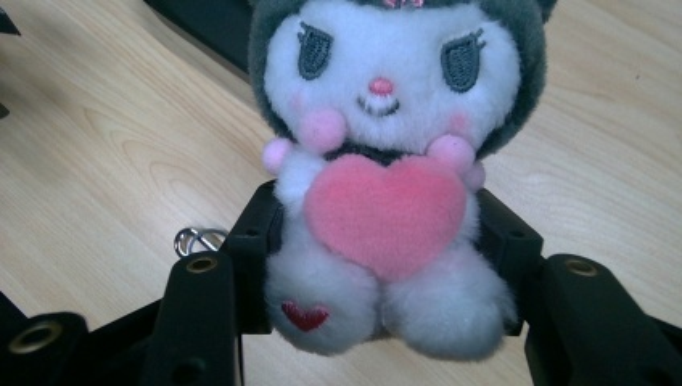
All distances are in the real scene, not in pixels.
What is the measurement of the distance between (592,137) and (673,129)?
0.050 metres

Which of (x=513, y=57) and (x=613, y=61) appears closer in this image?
(x=513, y=57)

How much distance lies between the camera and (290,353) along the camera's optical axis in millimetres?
224

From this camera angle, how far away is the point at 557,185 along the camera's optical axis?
227mm

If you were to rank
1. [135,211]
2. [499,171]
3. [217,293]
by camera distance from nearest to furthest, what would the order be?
[217,293] → [499,171] → [135,211]

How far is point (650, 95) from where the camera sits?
0.232 meters

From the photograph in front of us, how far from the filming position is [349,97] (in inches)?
3.00

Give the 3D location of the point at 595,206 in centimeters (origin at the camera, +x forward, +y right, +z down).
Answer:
(22.3, 16.4, 0.9)

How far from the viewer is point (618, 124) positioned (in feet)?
0.758

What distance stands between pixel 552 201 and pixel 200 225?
0.780ft

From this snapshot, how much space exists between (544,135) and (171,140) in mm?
265

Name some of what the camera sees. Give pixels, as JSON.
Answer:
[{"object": "toy", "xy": [386, 161]}]

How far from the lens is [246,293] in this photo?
0.078m

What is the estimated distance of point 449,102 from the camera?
0.246ft

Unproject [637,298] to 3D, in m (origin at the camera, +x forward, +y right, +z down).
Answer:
(0.211, 0.181, 0.064)

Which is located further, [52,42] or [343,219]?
[52,42]

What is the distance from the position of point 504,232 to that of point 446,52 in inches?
1.61

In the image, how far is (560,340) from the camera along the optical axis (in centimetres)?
6.1
